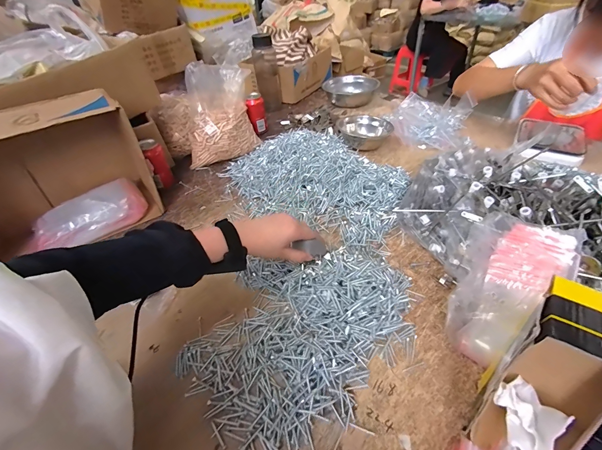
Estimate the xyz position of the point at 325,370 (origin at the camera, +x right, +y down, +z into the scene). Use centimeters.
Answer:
(3.2, 19.2, 39.4)

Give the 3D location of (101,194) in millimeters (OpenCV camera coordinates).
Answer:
(-415, -64, 617)

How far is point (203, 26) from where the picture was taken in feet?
4.243

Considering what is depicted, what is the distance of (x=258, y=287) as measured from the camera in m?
0.507

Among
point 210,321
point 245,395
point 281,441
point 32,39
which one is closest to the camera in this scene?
point 281,441

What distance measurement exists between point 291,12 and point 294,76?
171.5cm

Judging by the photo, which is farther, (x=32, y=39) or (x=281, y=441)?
(x=32, y=39)

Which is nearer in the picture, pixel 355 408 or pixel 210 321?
pixel 355 408

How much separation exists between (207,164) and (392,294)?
0.613 metres

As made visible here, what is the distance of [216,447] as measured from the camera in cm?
34.8

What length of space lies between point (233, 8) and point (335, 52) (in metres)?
1.216

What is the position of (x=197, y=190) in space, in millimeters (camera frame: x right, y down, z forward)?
(-262, -87, 747)

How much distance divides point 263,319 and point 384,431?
213mm

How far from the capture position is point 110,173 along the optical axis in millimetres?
667

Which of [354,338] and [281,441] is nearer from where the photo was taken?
[281,441]

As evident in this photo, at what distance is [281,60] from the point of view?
3.805 feet

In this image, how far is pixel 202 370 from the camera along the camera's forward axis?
409mm

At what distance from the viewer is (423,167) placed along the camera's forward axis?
2.121 ft

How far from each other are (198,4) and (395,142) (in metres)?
1.072

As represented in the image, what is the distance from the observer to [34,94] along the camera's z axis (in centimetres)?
56.6

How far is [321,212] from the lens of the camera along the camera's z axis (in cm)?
63.9

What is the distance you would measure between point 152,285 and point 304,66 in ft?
3.330

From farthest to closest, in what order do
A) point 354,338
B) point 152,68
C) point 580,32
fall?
point 152,68
point 580,32
point 354,338
